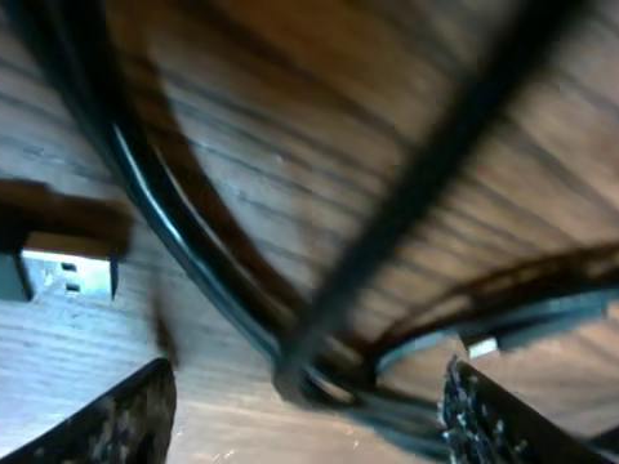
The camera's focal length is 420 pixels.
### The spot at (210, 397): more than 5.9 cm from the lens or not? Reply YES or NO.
YES

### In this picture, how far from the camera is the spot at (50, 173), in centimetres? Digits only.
6.2

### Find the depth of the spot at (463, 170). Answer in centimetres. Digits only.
7.1

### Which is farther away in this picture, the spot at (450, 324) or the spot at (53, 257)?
spot at (450, 324)

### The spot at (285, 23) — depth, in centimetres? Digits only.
5.3

